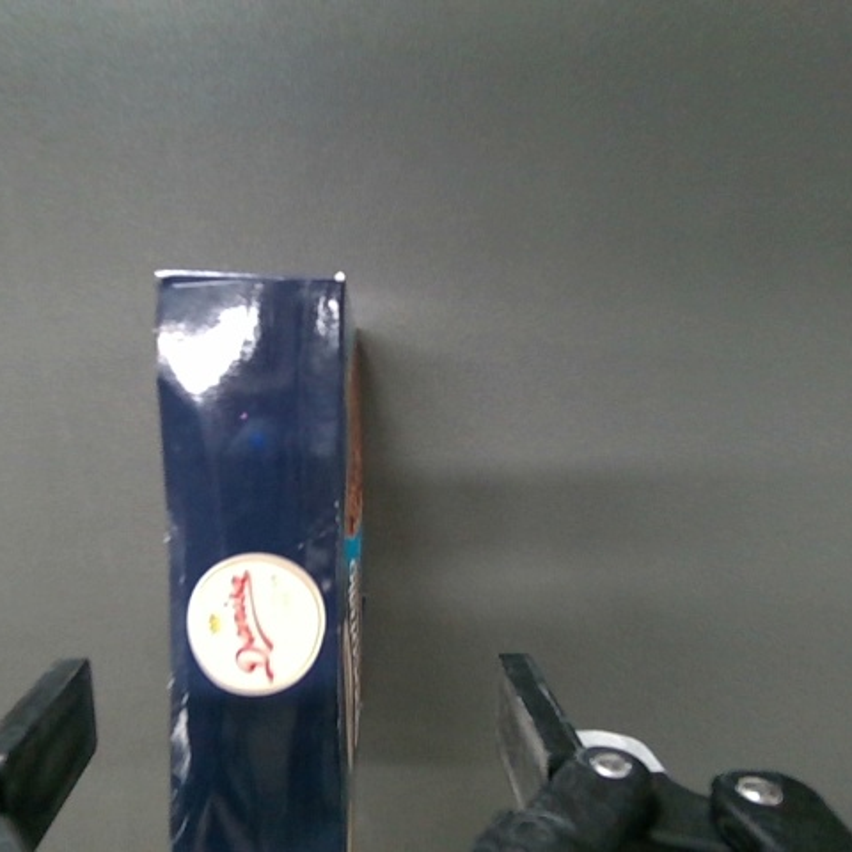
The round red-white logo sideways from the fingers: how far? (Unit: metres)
left by 0.005
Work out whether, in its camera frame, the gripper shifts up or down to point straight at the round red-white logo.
up
